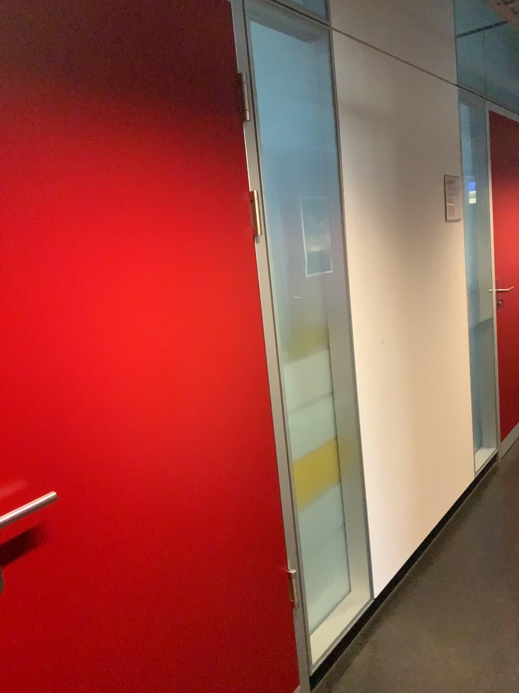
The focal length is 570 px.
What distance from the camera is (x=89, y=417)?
119cm

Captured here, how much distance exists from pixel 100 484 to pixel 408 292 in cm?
167

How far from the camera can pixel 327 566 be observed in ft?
6.93

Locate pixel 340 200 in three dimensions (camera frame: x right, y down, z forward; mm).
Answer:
(289, -486, 2018)

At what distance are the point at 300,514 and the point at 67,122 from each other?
147cm

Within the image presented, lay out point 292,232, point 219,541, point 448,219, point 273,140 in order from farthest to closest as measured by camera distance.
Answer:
1. point 448,219
2. point 292,232
3. point 273,140
4. point 219,541

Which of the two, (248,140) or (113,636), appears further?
(248,140)

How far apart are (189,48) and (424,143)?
59.8 inches

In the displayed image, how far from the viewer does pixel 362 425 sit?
2.17 meters

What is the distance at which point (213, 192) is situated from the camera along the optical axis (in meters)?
1.48

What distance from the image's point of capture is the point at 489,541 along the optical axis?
2680 mm

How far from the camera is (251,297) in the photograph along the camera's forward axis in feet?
5.33

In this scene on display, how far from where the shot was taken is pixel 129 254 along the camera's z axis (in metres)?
1.26

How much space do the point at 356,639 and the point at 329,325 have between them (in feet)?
3.81

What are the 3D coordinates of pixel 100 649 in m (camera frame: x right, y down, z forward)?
(-0.33, 0.65, 1.21)

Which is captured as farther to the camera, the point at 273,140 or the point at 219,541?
the point at 273,140

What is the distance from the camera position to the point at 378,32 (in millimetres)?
2191

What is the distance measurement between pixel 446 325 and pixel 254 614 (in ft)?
5.64

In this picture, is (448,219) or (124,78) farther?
(448,219)

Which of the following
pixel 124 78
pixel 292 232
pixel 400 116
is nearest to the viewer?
pixel 124 78

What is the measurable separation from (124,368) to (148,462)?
0.23m

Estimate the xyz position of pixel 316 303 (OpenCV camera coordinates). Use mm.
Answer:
(207, -127, 2051)

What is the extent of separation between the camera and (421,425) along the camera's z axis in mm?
2605
